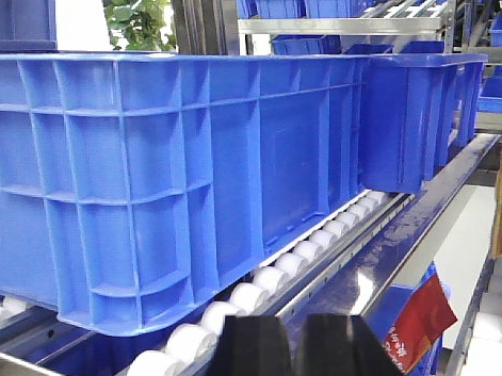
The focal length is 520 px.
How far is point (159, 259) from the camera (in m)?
0.32
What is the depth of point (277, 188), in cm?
44.9
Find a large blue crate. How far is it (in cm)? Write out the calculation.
Pixel: (141, 195)
Endpoints: (159, 54), (159, 328)
Size in pixels = 328 - 54 = 274 px
True size: about 16.0 cm
Depth = focal length * true size / size in pixels = 520 * 16.0 / 274 = 30.4 cm
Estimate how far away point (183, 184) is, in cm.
32.1
